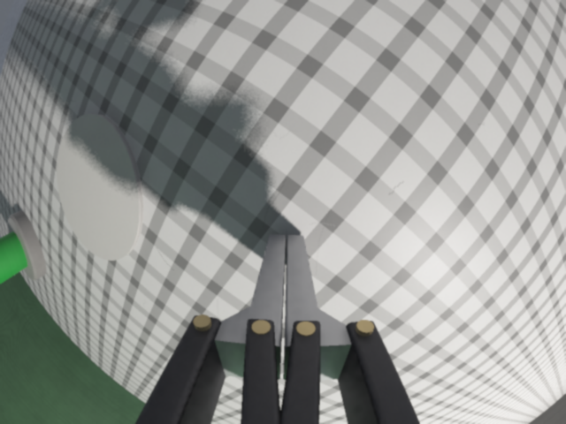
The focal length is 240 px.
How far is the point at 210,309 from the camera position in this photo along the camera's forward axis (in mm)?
134

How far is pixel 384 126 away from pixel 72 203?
206 mm

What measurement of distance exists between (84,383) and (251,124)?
608 mm

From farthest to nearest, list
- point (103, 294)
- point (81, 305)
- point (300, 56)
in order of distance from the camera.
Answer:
point (81, 305)
point (103, 294)
point (300, 56)

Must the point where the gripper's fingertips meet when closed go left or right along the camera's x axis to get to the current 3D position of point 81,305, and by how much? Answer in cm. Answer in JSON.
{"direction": "left", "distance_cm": 22.2}

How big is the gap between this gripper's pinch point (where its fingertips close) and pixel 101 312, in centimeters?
20.7

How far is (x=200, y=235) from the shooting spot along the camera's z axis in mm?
118

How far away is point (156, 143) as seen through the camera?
10.6 cm

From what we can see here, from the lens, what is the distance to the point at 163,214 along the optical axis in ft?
0.388

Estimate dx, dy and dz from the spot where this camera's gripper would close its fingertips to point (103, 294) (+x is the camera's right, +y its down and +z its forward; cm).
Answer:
(-16.0, 5.4, 4.7)

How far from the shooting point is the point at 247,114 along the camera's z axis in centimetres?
9.6

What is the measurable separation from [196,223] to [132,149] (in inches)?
2.25

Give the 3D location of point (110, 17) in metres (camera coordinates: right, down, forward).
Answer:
(-0.113, -0.128, 0.085)

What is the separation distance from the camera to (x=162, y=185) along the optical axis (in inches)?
4.46

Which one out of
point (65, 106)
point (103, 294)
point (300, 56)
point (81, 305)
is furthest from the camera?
point (81, 305)

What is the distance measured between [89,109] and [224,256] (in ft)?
0.433

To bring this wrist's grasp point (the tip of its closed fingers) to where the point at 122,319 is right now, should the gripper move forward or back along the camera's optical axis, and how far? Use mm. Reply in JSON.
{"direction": "forward", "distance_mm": 53}

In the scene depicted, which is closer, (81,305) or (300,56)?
(300,56)

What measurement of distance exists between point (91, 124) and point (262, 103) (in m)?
0.111

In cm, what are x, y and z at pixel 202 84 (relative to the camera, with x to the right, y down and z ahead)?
(-3.7, -5.9, 9.4)

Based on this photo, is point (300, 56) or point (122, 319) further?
point (122, 319)

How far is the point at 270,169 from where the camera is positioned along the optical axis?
0.333 ft

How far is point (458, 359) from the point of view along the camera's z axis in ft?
0.392

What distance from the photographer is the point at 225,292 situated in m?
0.127

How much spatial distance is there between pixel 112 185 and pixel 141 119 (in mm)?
44

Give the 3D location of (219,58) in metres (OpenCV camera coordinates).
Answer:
(-0.029, -0.070, 0.089)
